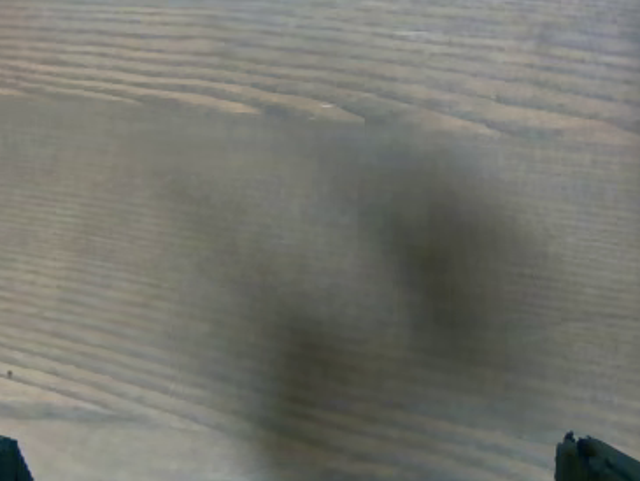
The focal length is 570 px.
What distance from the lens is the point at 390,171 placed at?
314mm

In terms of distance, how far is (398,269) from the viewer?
0.288m

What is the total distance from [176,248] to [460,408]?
163 millimetres

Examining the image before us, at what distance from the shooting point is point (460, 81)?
0.337 metres

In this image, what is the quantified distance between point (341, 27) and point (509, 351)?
221 mm

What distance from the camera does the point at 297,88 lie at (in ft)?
1.127

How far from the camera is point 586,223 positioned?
29.3cm

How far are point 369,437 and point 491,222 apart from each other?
0.411ft

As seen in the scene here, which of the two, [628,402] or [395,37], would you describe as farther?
[395,37]

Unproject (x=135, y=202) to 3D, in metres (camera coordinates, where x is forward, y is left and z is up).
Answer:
(0.315, 0.104, 0.021)

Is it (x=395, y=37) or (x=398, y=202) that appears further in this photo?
(x=395, y=37)

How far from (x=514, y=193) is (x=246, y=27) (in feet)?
0.646

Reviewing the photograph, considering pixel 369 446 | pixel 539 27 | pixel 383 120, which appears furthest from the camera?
pixel 539 27

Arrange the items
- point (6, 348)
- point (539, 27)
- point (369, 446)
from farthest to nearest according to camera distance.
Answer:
point (539, 27), point (6, 348), point (369, 446)

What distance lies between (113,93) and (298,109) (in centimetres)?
11.8

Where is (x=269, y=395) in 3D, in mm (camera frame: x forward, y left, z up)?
(264, 24, -73)

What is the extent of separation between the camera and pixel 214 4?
38.0 centimetres

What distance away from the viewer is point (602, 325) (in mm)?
270

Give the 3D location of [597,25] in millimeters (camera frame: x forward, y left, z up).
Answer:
(350, -162, 126)

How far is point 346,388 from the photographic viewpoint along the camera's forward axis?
0.863 feet

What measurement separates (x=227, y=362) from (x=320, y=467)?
6.6 cm

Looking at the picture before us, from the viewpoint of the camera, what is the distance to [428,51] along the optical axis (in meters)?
0.349

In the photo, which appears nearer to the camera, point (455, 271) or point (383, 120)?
point (455, 271)
